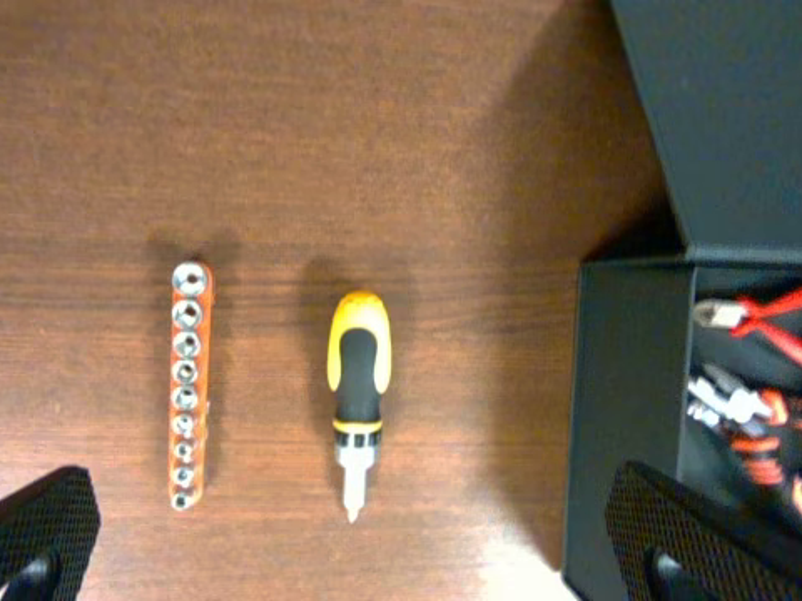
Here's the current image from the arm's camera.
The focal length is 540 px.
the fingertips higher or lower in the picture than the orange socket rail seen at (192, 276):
lower
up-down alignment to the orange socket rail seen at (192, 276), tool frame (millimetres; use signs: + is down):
31
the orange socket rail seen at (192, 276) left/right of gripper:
left
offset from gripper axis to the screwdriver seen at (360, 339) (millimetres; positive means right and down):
[2, 56]
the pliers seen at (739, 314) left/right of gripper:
right
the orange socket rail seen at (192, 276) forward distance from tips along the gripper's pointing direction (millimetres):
167
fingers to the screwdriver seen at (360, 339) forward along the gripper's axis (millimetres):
150
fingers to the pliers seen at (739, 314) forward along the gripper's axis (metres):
0.20
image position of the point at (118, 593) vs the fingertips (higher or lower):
lower
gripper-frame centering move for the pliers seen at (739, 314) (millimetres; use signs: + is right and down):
[214, 66]
